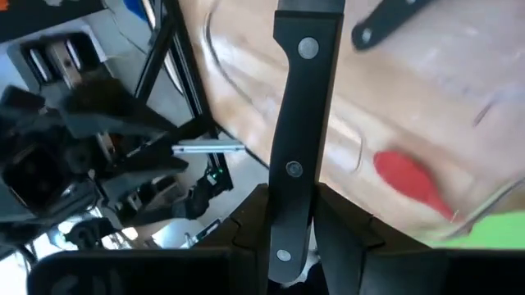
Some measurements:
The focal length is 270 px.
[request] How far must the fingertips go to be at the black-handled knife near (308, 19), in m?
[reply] 0.065
